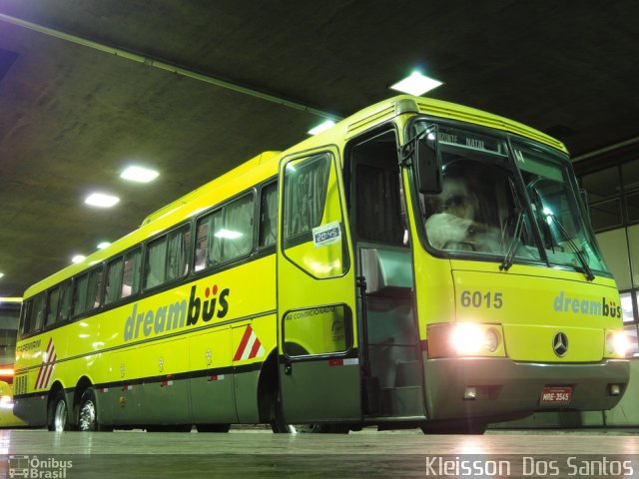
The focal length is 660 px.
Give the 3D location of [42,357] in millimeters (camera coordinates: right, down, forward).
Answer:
(-5644, 2410, 13359)

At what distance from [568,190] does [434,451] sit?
427cm

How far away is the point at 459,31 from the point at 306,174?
4181 mm

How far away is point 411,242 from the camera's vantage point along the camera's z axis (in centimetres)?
579

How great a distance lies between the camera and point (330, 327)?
6.20m

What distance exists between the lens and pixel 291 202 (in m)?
7.07

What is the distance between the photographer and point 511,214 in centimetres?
625

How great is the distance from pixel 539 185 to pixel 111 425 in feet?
24.8

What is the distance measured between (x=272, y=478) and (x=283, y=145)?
482 inches

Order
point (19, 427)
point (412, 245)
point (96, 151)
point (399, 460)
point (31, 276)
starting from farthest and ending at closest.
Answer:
point (31, 276), point (19, 427), point (96, 151), point (412, 245), point (399, 460)

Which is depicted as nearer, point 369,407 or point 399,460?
point 399,460

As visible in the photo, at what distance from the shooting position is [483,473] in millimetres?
2479

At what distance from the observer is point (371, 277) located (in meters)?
6.20

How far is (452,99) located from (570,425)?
27.2 feet

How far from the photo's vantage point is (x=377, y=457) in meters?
3.19

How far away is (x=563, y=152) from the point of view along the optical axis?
23.4ft

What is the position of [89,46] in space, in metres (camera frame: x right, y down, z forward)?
(-3.44, -2.88, 9.79)

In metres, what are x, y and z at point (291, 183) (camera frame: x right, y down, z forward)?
(-0.31, -0.61, 7.14)

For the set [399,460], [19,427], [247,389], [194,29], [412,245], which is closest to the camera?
[399,460]

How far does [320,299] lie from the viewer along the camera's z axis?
6.36 m

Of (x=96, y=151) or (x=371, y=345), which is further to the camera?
(x=96, y=151)

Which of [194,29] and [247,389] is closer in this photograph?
[247,389]

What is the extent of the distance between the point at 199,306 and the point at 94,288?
4.27m
